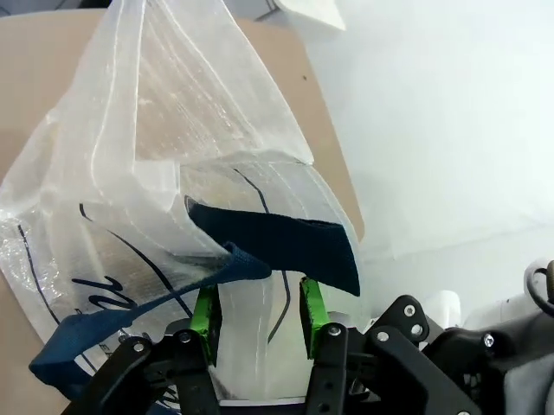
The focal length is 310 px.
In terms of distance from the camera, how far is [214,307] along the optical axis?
4.94 inches

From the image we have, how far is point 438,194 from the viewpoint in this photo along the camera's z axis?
3.478ft

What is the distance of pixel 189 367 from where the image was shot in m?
0.086

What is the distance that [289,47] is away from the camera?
68.2 centimetres

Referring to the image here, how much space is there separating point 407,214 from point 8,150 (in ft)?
3.980

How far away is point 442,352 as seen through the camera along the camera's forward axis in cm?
11.5

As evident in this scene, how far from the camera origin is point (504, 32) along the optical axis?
0.709 metres

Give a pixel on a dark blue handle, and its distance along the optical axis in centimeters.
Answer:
(281, 246), 14.7 centimeters

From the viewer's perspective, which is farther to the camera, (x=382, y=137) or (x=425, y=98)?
(x=382, y=137)

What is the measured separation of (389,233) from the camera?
1218mm

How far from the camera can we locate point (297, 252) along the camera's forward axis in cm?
14.7

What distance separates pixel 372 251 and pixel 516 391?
1253 mm

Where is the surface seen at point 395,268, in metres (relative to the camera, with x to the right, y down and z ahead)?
(0.497, 0.237, 1.241)

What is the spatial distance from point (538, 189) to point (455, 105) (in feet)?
1.426

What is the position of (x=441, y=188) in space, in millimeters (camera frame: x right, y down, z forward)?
(609, -85, 1047)

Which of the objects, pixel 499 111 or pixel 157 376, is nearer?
pixel 157 376

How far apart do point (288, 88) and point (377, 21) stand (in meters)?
0.707

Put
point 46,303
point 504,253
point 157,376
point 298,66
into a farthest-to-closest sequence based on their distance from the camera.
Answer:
1. point 504,253
2. point 298,66
3. point 46,303
4. point 157,376
